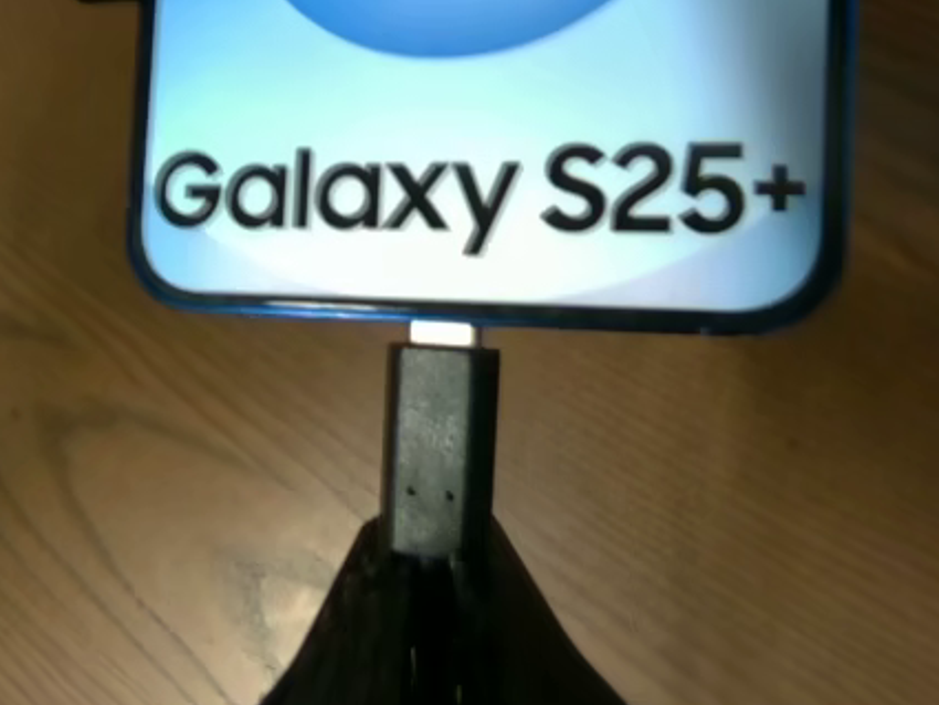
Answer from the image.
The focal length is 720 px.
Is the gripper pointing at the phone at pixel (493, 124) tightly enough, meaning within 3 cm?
nope
